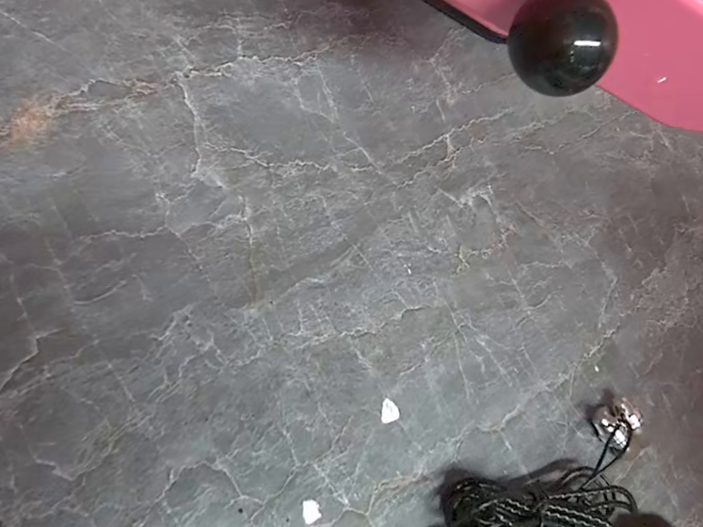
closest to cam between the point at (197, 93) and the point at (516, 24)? point at (516, 24)
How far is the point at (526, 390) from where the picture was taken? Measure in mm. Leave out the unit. 300
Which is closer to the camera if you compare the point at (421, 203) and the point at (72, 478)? point at (72, 478)
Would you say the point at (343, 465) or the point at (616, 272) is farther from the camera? point at (616, 272)
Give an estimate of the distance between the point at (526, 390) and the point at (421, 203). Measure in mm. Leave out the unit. 91
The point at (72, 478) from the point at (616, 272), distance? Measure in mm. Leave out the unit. 290
